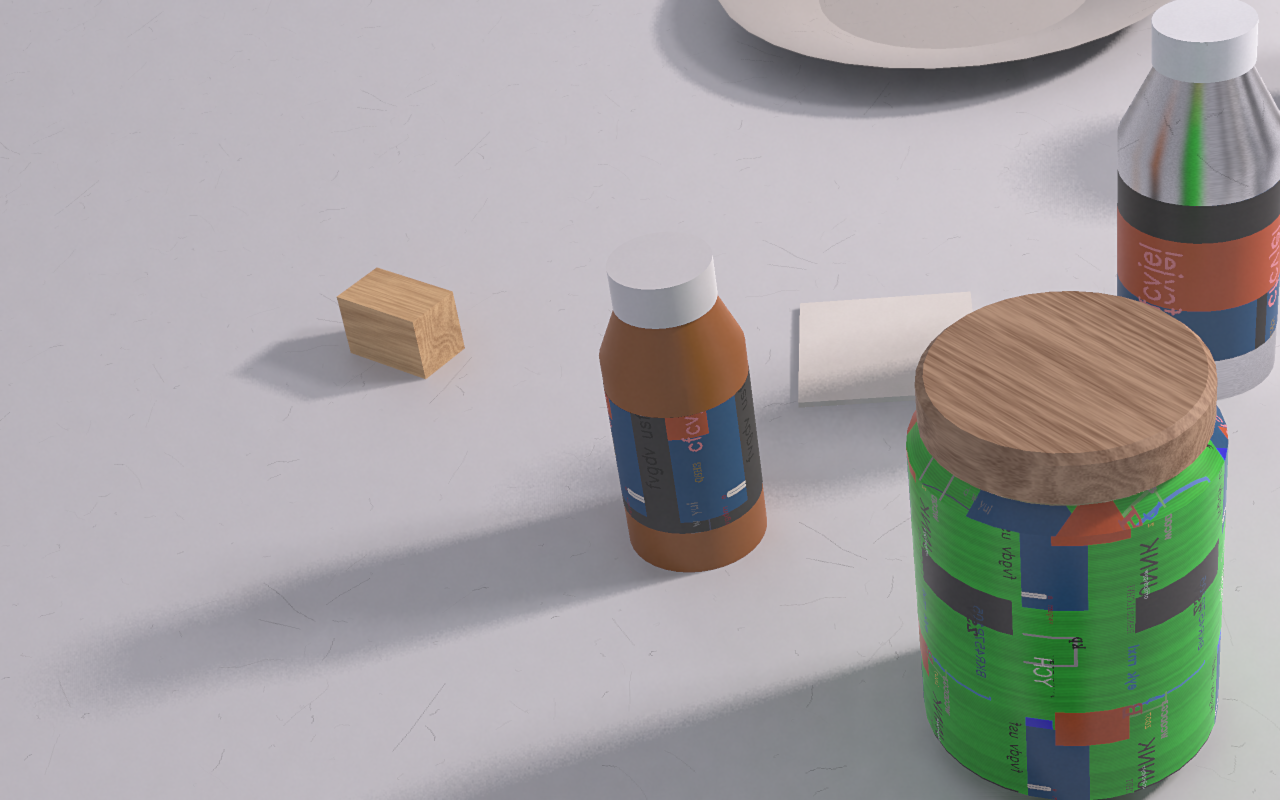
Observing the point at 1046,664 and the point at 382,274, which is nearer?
the point at 1046,664

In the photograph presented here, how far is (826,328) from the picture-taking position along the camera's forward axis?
71.9 centimetres

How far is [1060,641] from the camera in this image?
497mm

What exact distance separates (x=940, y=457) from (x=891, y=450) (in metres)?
0.170

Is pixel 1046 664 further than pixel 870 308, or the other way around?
pixel 870 308

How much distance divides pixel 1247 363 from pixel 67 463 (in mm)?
389

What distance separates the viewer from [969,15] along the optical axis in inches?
35.11

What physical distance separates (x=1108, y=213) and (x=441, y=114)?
0.289 meters

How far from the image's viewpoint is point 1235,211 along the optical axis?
62.3 centimetres

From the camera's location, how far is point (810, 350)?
0.709 metres

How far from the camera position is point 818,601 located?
60.9cm

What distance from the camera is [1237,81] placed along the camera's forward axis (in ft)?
2.006

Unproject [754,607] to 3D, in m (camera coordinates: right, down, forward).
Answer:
(0.033, 0.060, 0.611)

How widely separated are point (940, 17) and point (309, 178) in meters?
0.274

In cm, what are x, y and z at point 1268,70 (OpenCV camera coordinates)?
(24.7, -12.9, 82.8)

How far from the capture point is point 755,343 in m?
0.721

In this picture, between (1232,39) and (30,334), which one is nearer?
(1232,39)
